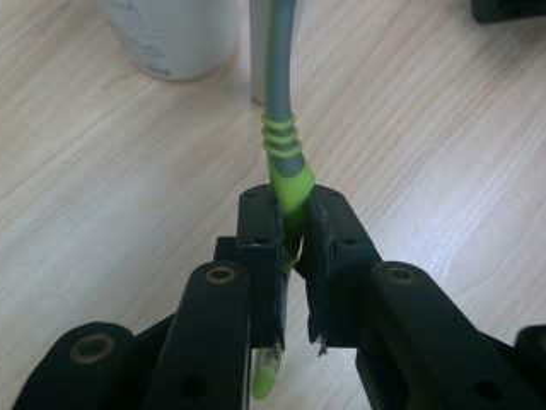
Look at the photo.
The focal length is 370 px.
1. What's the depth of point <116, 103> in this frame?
From where the picture was taken, point <116, 103> is about 21.1 centimeters away.
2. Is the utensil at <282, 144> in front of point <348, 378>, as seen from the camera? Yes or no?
Yes
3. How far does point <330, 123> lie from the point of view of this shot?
The estimated depth of point <330, 123> from the camera is 21.8 centimeters.
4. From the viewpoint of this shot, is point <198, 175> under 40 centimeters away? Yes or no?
Yes
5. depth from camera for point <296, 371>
In camera coordinates, point <296, 371> has a depth of 19.2 centimeters.
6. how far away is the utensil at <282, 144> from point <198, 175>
Point <198, 175> and the utensil at <282, 144> sit about 12.2 centimeters from each other.
